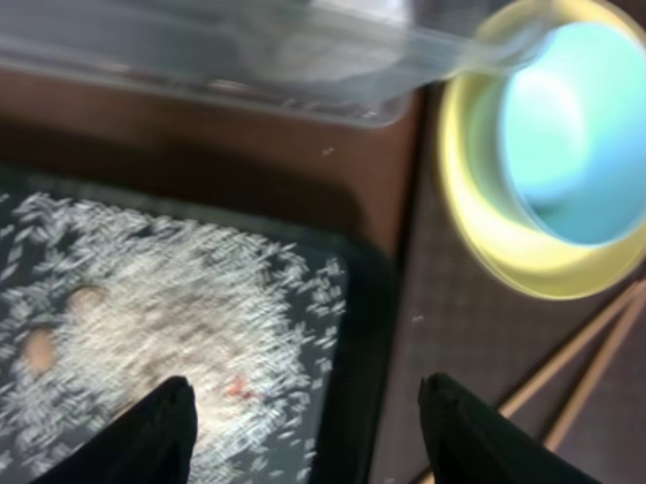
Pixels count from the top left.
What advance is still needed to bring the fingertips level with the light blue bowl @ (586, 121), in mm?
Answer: 219
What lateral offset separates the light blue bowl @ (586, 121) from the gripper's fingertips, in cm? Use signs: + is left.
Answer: -18.5
